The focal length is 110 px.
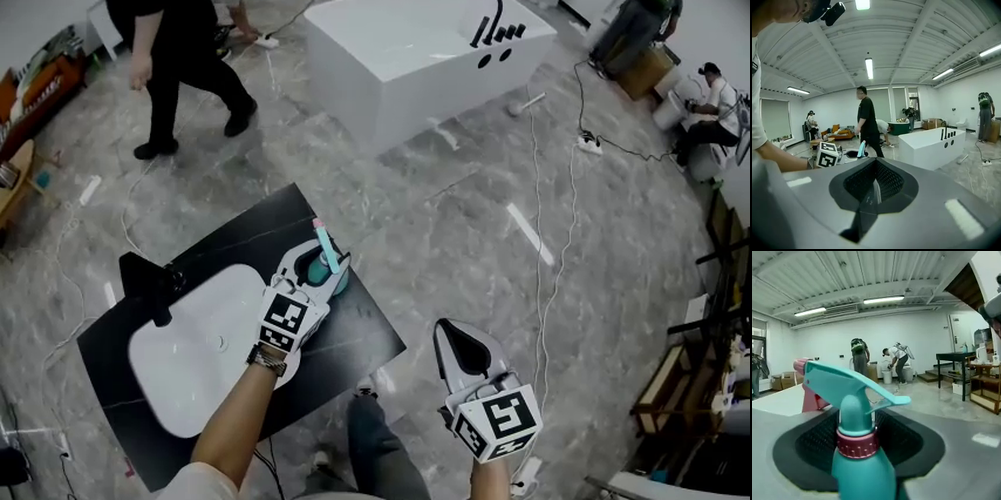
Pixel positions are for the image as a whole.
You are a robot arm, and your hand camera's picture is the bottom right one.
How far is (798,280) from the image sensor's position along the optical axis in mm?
1680

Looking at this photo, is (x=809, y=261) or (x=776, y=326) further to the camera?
(x=776, y=326)

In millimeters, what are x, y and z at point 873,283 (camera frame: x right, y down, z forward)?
(5, -2429, 2486)

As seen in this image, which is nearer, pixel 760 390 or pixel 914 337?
pixel 760 390

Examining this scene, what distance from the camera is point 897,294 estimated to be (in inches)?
125.90

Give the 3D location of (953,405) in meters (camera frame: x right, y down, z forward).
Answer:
(1.366, 0.568, 1.966)

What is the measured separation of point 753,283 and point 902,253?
133.53 inches

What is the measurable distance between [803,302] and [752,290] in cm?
152.4

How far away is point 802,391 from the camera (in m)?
1.34

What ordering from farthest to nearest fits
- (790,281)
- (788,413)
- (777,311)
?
(777,311)
(790,281)
(788,413)

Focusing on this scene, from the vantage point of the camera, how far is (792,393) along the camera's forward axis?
125.6cm

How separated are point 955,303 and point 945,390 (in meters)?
3.40

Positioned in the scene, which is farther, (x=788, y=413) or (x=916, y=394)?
(x=916, y=394)

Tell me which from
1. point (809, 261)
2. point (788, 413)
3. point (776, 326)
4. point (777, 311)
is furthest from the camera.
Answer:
point (776, 326)

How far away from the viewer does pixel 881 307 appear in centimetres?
395.5

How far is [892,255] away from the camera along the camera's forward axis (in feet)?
5.10

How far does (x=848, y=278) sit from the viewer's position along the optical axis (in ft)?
6.86

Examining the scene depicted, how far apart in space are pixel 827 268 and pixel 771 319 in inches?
122.84

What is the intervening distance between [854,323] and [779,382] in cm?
343.8

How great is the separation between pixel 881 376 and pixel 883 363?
0.58 metres

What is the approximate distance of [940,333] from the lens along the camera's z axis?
433.2cm

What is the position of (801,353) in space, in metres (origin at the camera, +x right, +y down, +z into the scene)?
(-3.238, -0.891, 4.243)

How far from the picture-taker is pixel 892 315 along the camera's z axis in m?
4.12
